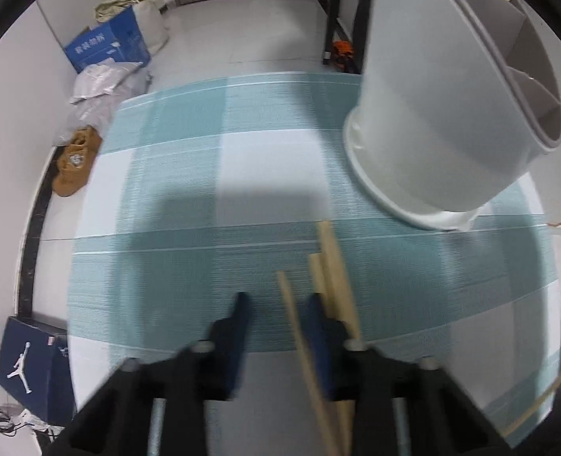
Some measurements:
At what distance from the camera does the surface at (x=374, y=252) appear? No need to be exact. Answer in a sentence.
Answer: It's roughly 5 inches from the lens.
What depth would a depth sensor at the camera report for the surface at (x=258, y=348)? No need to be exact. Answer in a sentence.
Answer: The surface at (x=258, y=348) sits about 5 inches away.
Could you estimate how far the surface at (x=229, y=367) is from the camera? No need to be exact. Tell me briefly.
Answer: 3 inches.
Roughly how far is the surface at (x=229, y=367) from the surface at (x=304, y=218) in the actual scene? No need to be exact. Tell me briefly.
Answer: About 4 inches.
